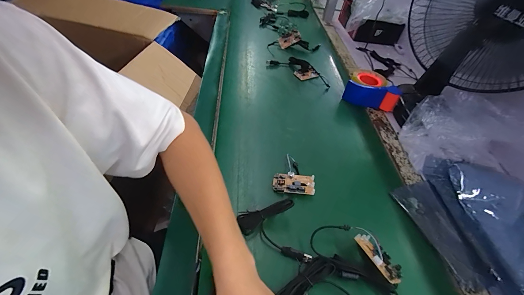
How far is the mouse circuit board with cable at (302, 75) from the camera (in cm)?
80.5
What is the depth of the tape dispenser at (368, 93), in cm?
74.5
